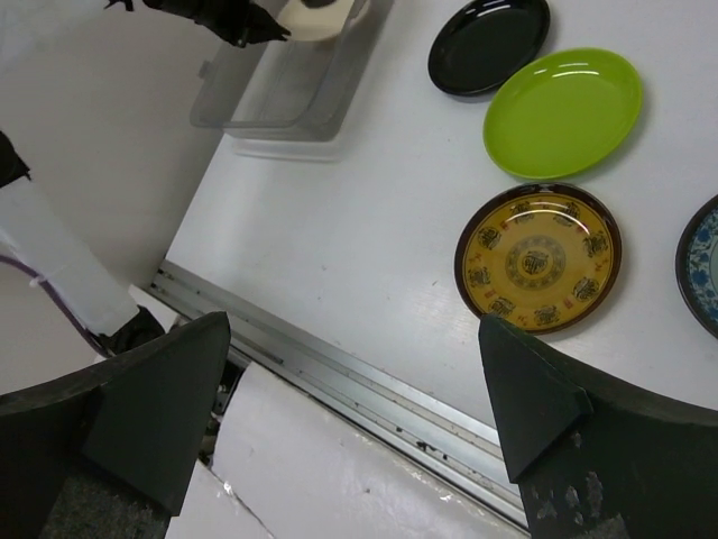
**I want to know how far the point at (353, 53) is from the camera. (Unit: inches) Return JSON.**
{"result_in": 24.9}

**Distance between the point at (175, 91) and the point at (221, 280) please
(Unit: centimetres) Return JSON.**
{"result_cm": 38.5}

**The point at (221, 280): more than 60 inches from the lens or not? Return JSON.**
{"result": false}

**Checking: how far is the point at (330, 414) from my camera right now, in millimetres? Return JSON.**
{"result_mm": 490}

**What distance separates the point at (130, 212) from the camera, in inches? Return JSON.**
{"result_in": 31.5}

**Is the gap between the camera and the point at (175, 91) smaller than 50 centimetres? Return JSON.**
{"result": false}

